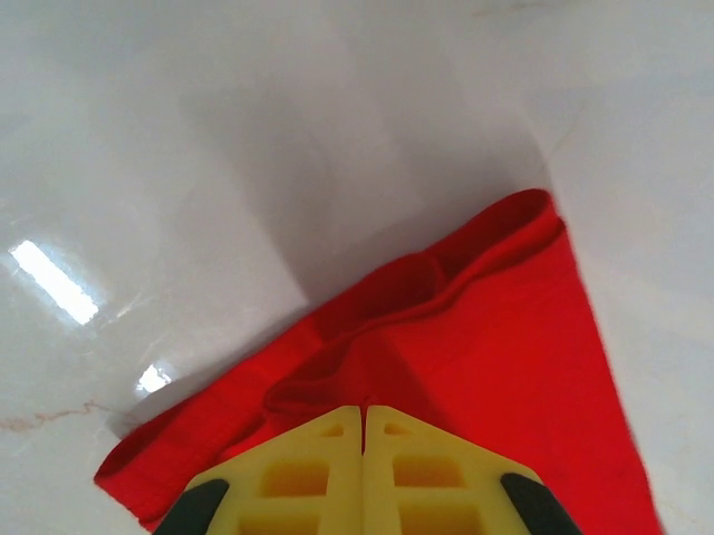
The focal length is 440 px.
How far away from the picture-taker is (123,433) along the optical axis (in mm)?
136

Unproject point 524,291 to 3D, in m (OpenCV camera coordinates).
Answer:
(0.055, 0.008, 0.144)

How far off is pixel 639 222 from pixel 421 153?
0.091 meters

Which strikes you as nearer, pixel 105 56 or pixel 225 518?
pixel 225 518

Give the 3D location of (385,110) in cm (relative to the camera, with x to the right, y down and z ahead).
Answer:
(0.8, -4.6, 12.8)

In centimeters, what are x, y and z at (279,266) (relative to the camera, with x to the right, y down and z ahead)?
(-2.4, 0.0, 13.4)

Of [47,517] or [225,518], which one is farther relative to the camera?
[47,517]

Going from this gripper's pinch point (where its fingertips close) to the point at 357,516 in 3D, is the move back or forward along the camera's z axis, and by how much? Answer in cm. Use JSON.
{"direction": "back", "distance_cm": 3.9}

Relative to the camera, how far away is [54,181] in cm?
11.3

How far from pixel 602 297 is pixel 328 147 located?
0.119 m

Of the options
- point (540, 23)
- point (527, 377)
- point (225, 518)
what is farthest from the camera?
point (527, 377)

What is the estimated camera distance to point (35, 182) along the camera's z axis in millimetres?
112

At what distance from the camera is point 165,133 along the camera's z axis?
116mm

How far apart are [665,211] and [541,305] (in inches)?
2.55

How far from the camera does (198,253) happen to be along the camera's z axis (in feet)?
0.416

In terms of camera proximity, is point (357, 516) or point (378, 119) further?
point (378, 119)

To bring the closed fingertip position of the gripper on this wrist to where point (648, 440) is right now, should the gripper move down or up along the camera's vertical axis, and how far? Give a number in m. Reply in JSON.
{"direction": "down", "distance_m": 0.044}

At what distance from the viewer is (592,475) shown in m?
0.181

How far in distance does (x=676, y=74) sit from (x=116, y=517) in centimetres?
24.0

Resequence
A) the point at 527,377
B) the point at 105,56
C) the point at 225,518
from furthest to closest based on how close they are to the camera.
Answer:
the point at 527,377
the point at 105,56
the point at 225,518

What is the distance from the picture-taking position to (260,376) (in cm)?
13.6

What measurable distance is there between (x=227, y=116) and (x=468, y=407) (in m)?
0.121

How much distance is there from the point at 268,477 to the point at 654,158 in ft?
0.541

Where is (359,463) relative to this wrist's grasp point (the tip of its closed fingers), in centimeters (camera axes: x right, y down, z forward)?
(-0.1, -0.4, -2.6)

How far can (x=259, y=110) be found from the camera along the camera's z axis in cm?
12.0

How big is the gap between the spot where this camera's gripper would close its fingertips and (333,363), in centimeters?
4.2

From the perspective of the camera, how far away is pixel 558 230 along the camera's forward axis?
139 millimetres
